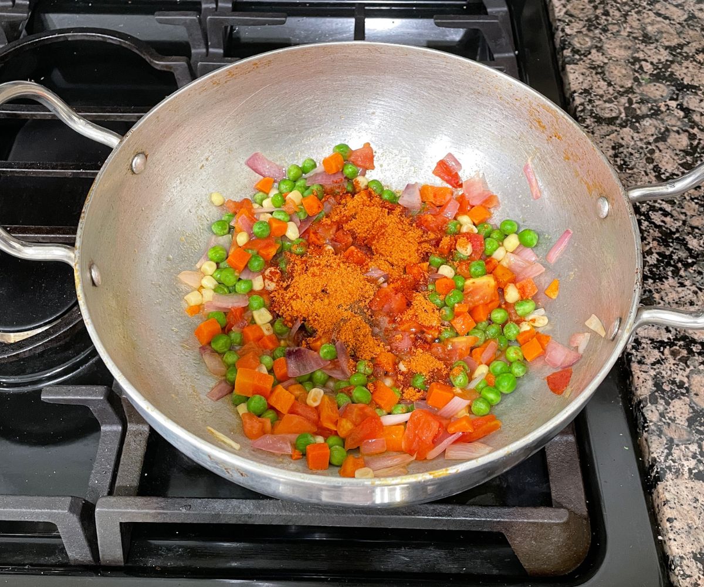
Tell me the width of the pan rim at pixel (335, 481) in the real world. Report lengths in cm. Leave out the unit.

26.1

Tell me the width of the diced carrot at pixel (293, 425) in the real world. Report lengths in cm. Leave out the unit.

1.1

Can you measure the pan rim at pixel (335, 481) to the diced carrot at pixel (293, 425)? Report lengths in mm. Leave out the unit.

111

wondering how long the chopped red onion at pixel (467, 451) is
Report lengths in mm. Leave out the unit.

26

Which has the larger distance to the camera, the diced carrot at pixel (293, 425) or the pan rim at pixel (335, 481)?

diced carrot

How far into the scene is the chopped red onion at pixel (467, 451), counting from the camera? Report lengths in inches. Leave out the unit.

21.2

